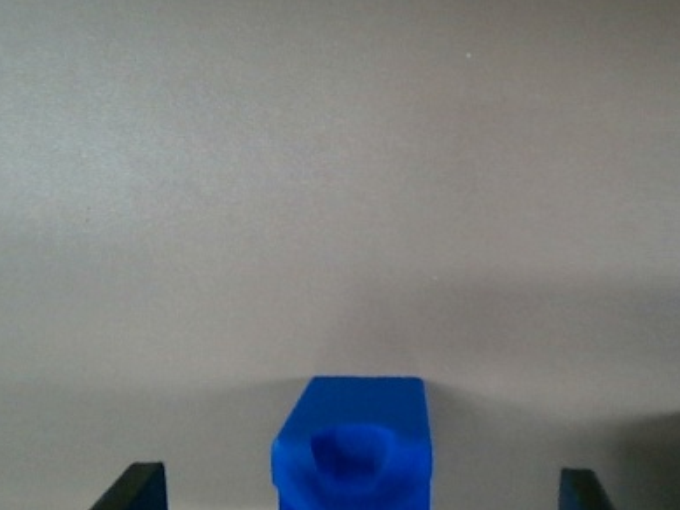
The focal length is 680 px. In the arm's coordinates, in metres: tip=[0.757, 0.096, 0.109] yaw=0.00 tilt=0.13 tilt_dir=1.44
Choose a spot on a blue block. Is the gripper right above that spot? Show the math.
Blue block: at (352, 447)
Spot straight below the gripper: (384, 405)
Gap right in the image ≈ -0.009 m
Gap up in the image ≈ -0.008 m
Image right, in the arm's axes = (cos(yaw), sin(yaw)) = (cos(0.00), sin(0.00)) = (1.000, 0.000)
Image up, in the arm's axes = (-sin(yaw), cos(yaw)) = (0.000, 1.000)
Move = gap right * image right + gap up * image up = -0.009 * (1.000, 0.000) + (-0.008) * (0.000, 1.000) = (-0.009, -0.008) m
Goal = tip + move = (0.757, 0.096) + (-0.009, -0.008) = (0.748, 0.088) m
Distance to move = sqrt((-0.009)^2 + (-0.008)^2) = 0.012 m
Lined up (within 0.02 m)? 0.012 < 0.02, so yes
